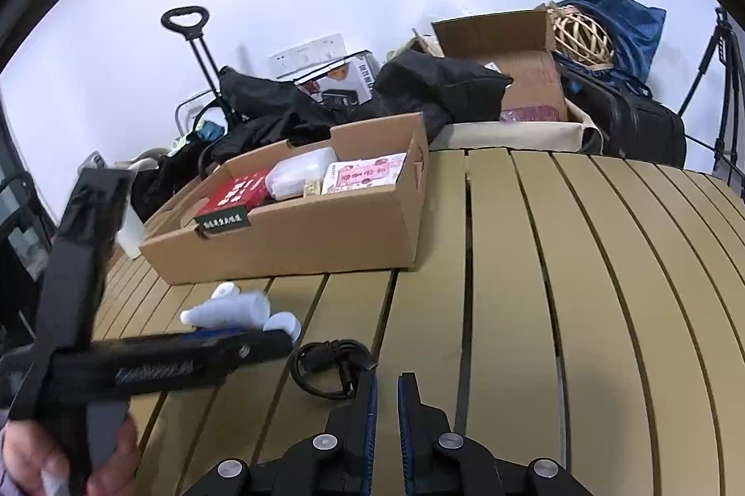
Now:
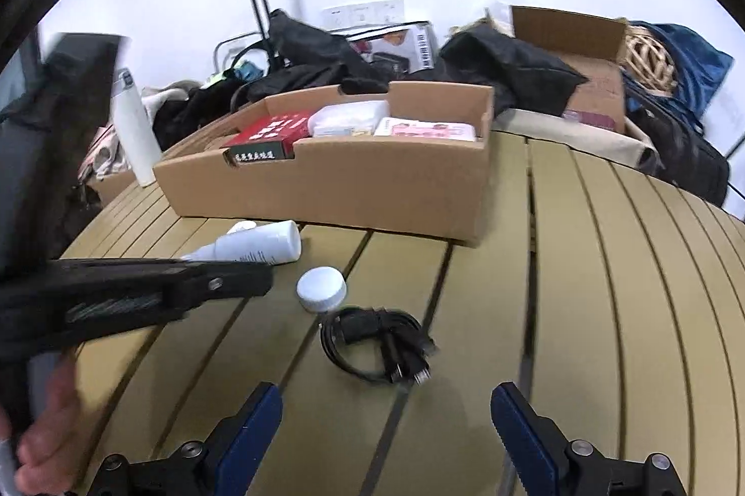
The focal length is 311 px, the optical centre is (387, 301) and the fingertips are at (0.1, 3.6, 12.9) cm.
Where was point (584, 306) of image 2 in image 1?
[518, 303]
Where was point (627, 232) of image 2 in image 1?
[568, 224]
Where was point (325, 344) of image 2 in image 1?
[295, 375]
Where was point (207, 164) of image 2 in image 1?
[184, 239]
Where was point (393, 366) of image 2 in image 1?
[348, 385]
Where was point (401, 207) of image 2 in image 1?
[346, 251]
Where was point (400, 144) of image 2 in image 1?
[335, 200]
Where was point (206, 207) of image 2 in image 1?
[191, 275]
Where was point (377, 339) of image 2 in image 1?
[336, 365]
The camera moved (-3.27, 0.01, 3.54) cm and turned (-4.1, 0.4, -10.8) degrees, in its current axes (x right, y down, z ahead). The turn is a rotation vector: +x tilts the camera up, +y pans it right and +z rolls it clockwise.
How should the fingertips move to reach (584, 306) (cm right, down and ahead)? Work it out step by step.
Same point in image 1: (518, 303)
Lens distortion: too large to triangulate
Depth by eye ≈ 16.1 cm
Right of the camera ≈ 12.0 cm
Down from the camera ≈ 0.3 cm
Offset = (right, down, depth) − fingertips = (12.0, 0.3, 16.1) − (0.1, 3.6, 12.9) = (11.9, -3.3, 3.2) cm
Between the fingers? no
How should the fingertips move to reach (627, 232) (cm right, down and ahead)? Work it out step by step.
Same point in image 1: (568, 224)
Lens distortion: too large to triangulate
Depth by eye ≈ 20.2 cm
Right of the camera ≈ 20.6 cm
Down from the camera ≈ -6.0 cm
Offset = (right, down, depth) − fingertips = (20.6, -6.0, 20.2) − (0.1, 3.6, 12.9) = (20.5, -9.6, 7.3) cm
Between the fingers? no
